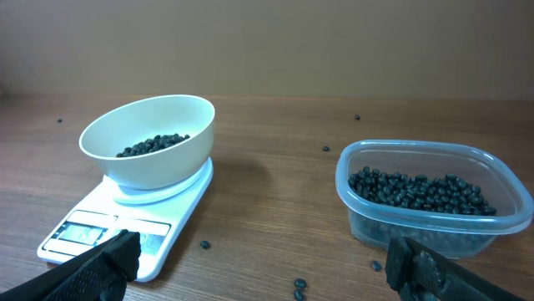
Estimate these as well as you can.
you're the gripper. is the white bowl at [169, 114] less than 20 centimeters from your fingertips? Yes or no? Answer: No.
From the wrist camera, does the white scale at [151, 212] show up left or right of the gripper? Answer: For the white scale at [151, 212], it's left.
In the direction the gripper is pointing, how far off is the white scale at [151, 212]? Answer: 7.5 inches in the pointing direction.
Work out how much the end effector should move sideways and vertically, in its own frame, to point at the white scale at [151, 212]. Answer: Shift 5.4 inches left and 5.2 inches down.
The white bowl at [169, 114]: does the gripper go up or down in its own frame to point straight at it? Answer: Go down.
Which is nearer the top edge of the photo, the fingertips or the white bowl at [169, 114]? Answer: The white bowl at [169, 114] is closer to the top edge than the fingertips.
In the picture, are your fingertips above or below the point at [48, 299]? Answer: The fingertips appear above the point at [48, 299] in the picture.
